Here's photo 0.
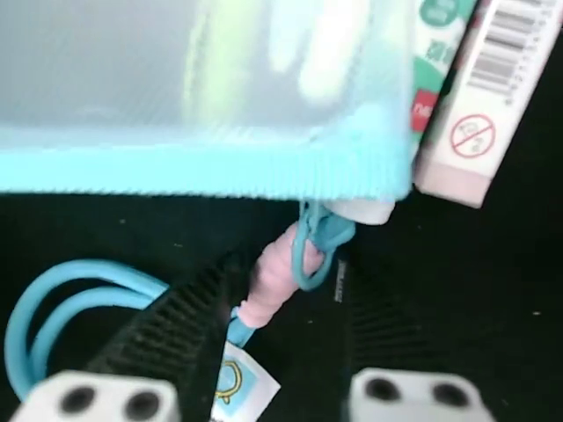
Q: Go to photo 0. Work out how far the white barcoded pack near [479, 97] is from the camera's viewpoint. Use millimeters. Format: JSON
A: {"estimate_mm": 92}
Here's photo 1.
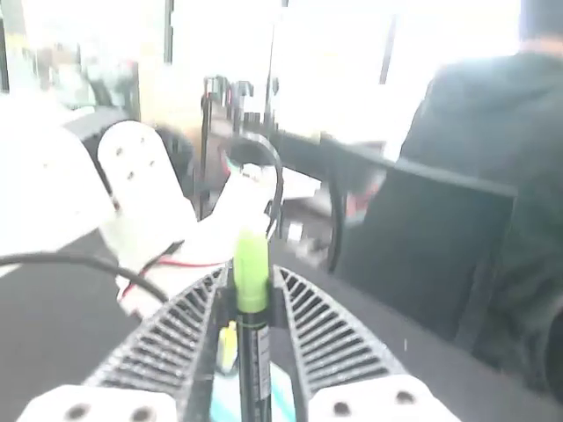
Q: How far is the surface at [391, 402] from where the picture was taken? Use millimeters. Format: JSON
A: {"estimate_mm": 73}
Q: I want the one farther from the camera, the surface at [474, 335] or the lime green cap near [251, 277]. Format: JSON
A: {"estimate": "surface at [474, 335]"}
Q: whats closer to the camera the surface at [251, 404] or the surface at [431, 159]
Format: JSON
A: {"estimate": "surface at [251, 404]"}
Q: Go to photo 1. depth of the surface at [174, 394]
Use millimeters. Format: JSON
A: {"estimate_mm": 76}
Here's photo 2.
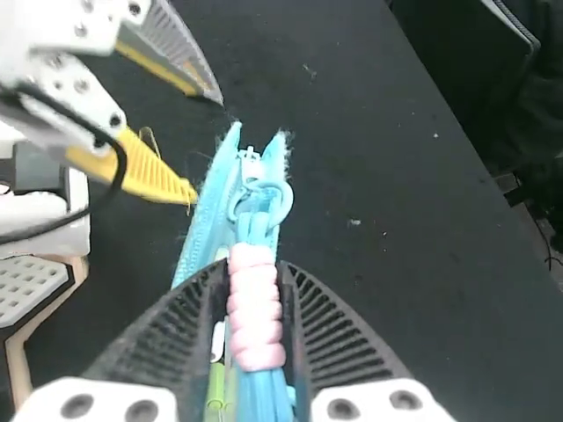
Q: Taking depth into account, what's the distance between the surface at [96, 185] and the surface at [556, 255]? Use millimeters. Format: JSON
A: {"estimate_mm": 1578}
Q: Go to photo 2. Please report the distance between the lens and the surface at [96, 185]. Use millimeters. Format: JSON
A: {"estimate_mm": 346}
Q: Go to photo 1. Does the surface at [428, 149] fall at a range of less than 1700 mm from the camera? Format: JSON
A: {"estimate": true}
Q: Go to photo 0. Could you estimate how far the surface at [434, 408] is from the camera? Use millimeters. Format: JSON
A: {"estimate_mm": 72}
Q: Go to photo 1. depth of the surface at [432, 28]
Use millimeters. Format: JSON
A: {"estimate_mm": 2294}
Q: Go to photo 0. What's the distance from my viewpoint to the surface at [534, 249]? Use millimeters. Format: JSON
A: {"estimate_mm": 118}
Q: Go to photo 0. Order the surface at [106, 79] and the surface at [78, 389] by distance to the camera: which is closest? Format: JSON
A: {"estimate": "surface at [78, 389]"}
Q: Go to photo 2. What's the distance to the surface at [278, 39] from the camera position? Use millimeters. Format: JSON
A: {"estimate_mm": 490}
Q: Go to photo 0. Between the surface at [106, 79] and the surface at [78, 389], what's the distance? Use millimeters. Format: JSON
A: {"estimate_mm": 77}
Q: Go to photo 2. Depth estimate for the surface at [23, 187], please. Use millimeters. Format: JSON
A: {"estimate_mm": 202}
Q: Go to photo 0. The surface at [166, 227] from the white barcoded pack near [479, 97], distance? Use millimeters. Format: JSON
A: {"estimate_mm": 93}
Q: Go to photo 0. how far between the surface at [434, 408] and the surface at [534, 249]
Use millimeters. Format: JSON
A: {"estimate_mm": 70}
